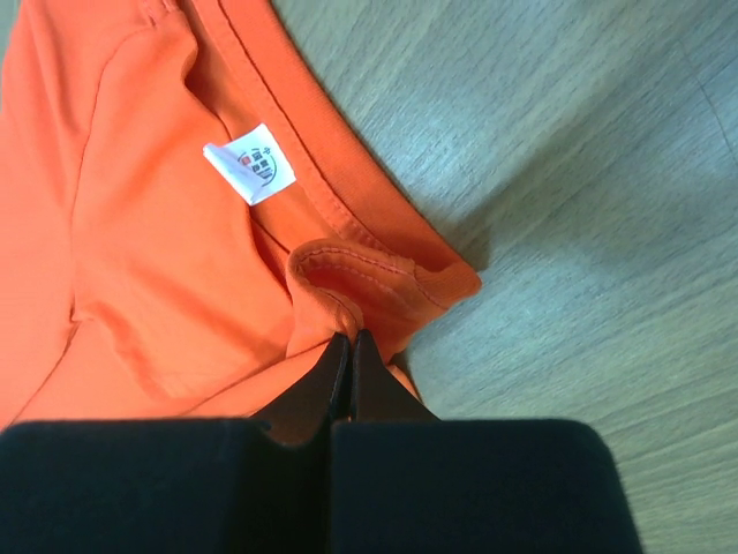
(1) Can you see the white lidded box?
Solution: No.
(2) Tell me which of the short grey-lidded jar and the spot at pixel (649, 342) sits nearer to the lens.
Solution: Short grey-lidded jar not found.
(3) whether the spot at pixel (623, 166) is farther from the viewer than the white neck label
Solution: No.
